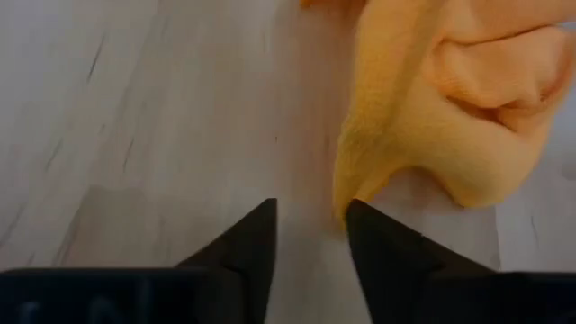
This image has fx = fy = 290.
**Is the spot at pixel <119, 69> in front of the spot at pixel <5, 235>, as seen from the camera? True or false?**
False.

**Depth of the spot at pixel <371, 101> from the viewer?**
100 millimetres.

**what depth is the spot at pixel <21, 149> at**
96 millimetres.

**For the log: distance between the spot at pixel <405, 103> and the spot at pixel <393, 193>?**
42 millimetres.

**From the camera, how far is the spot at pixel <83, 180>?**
101 millimetres.

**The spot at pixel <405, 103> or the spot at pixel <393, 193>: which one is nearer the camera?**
The spot at pixel <405, 103>.

